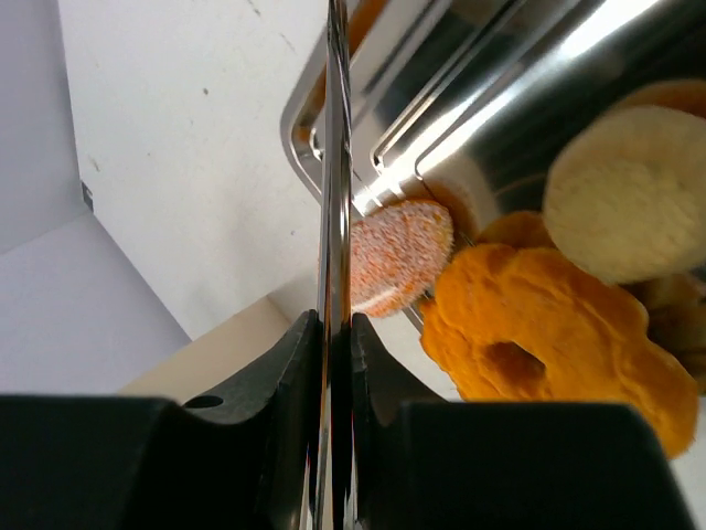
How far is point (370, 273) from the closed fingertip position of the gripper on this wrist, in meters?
0.11

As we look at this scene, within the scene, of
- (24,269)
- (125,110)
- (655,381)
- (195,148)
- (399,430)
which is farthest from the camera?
(24,269)

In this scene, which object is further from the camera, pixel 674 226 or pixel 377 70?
pixel 377 70

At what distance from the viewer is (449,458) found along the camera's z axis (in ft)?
0.10

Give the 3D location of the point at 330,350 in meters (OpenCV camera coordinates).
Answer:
(-0.007, 0.023, 0.126)

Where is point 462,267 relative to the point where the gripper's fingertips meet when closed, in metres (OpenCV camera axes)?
(0.066, -0.019, 0.086)

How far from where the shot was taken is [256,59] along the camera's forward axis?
0.982 feet

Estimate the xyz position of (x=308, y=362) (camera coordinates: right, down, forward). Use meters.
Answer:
(-0.011, 0.023, 0.107)

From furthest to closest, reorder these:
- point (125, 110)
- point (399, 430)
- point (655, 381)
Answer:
point (125, 110), point (655, 381), point (399, 430)

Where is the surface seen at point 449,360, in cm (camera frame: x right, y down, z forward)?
(5.9, 5.5, 26.7)

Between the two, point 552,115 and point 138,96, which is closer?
point 552,115

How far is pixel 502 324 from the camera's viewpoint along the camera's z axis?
0.22m

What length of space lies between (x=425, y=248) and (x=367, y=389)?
0.570 feet

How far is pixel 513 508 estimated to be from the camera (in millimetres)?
29

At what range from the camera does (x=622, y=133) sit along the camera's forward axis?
14.2 centimetres

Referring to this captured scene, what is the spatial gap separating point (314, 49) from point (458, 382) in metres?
0.23

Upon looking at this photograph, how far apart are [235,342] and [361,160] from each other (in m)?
0.26

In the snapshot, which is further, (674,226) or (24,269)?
(24,269)

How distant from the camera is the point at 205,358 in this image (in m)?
0.42

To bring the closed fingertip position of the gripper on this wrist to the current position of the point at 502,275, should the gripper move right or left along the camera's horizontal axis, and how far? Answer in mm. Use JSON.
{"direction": "right", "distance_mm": 81}

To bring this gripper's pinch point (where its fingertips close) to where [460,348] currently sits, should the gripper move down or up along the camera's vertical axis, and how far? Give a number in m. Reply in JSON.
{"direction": "down", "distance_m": 0.029}

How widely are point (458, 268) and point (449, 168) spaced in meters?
0.06

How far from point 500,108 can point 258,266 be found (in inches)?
13.80

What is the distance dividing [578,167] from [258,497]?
14.7cm

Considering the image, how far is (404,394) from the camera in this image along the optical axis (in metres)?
0.08

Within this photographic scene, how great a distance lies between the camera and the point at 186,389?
39.1 centimetres

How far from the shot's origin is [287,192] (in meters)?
0.37
